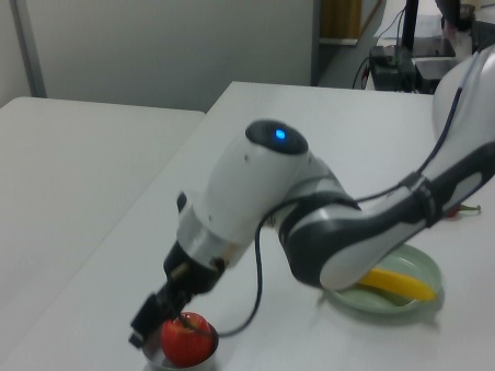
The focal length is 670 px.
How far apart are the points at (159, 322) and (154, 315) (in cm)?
3.9
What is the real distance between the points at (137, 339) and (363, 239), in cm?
32.7
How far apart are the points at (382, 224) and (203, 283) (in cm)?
23.0
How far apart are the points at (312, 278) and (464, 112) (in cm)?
24.4
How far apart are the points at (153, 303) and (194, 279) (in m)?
0.058
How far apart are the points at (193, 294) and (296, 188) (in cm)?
18.5
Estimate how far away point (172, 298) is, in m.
0.841
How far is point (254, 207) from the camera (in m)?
0.740
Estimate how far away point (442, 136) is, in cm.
73.3
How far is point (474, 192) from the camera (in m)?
0.746
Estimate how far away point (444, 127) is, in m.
0.736
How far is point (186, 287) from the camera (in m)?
0.829
